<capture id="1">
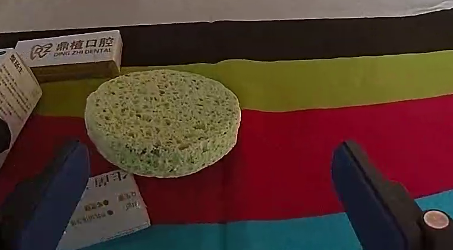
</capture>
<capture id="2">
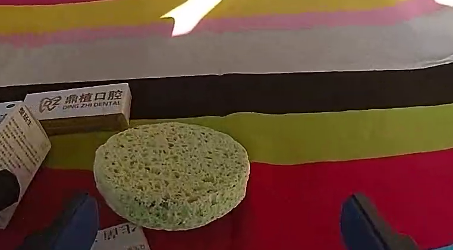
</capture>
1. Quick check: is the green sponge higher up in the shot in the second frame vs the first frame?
No.
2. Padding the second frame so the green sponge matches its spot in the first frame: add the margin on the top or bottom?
Bottom.
